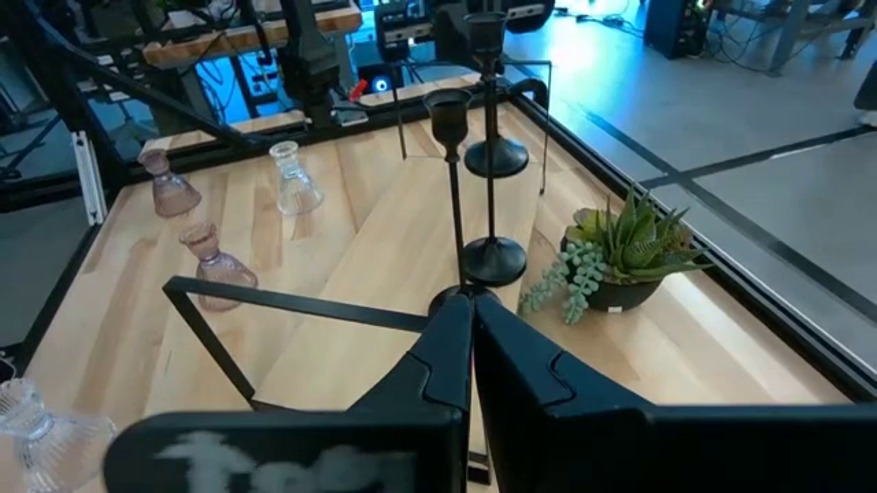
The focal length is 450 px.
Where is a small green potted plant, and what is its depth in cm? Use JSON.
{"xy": [625, 248], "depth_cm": 39.4}
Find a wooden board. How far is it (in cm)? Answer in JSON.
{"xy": [124, 364], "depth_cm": 46.2}
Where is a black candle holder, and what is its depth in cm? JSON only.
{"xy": [452, 123], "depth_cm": 35.8}
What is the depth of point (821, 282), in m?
1.515
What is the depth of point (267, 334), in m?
0.474
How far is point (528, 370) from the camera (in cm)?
6.9
